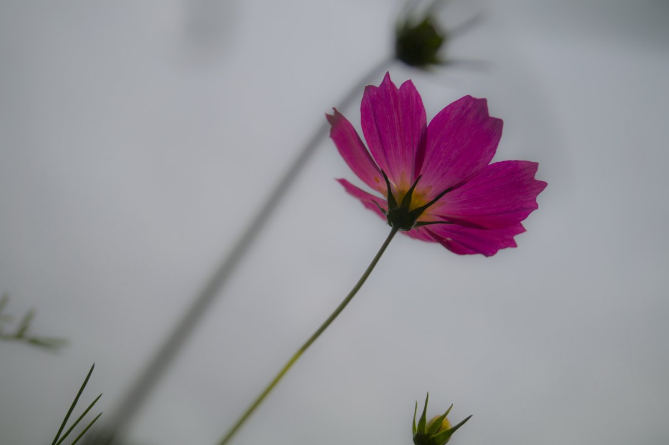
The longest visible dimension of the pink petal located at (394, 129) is 34 mm.
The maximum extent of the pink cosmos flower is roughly 65 mm.
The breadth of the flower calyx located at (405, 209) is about 22 mm.
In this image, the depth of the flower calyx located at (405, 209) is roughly 161 mm.
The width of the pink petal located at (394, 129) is 18 mm.
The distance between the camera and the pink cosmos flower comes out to 158 mm.
